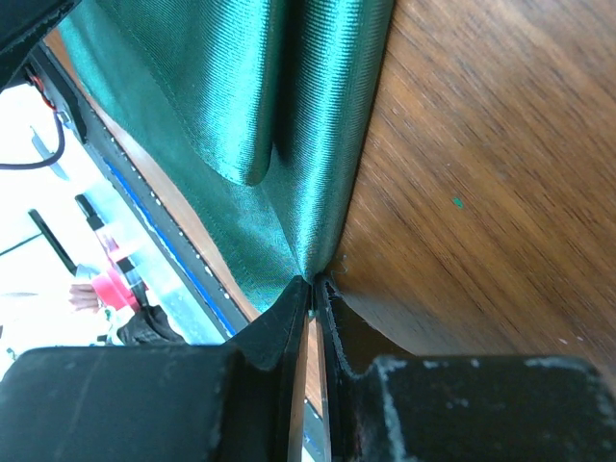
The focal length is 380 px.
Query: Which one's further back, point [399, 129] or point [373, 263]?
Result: Point [373, 263].
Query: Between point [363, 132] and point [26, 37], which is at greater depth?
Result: Point [26, 37].
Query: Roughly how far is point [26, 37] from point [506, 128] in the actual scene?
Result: 17.1 centimetres.
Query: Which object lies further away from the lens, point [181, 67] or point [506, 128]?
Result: Point [181, 67].
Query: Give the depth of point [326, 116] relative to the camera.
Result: 8.5 centimetres.
